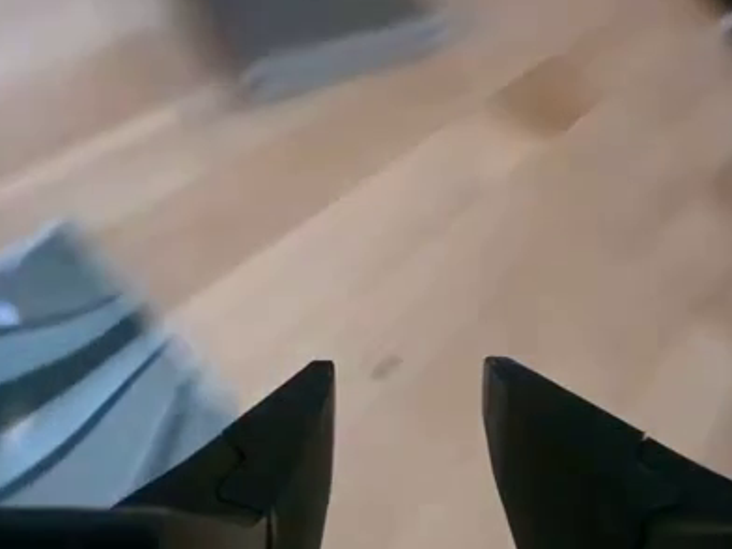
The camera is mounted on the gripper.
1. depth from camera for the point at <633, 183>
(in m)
0.444
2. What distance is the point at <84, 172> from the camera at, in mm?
292
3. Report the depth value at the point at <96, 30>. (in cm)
33.1
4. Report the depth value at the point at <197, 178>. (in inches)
12.3
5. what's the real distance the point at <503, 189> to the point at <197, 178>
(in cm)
19.3
